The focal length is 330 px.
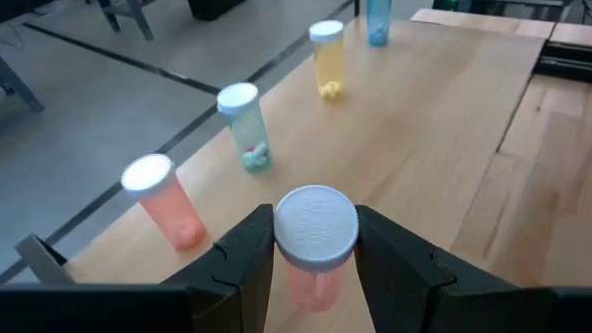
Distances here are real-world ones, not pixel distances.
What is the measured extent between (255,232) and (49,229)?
1.87 metres

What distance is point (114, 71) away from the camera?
2536 millimetres

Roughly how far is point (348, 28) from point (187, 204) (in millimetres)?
291

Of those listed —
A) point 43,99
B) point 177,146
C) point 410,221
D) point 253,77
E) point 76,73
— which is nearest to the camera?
point 410,221

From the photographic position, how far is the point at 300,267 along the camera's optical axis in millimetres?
95

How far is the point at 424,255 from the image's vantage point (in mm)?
72

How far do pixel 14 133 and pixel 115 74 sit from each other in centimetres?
78.4

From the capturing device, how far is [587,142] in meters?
0.40

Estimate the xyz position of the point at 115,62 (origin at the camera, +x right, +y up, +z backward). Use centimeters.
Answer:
(-150.1, 86.1, -264.9)

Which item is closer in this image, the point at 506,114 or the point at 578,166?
the point at 506,114

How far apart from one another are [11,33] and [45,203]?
2867 mm

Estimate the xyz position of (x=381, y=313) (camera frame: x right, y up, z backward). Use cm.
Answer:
(2.1, -3.7, -8.3)

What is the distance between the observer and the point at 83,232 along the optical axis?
1477 mm

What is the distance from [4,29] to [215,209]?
447.0 centimetres

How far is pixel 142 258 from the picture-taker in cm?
20.5

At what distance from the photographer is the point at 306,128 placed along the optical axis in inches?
10.33

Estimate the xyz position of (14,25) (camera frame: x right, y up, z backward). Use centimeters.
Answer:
(-290.2, 145.4, -325.5)

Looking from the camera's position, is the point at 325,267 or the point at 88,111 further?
the point at 88,111

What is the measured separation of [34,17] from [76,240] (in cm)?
326.0

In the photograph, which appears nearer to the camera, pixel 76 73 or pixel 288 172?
pixel 288 172

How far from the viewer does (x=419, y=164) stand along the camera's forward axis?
221 millimetres

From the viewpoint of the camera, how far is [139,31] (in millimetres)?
2979

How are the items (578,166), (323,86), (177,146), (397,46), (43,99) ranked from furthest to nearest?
(43,99), (177,146), (578,166), (397,46), (323,86)
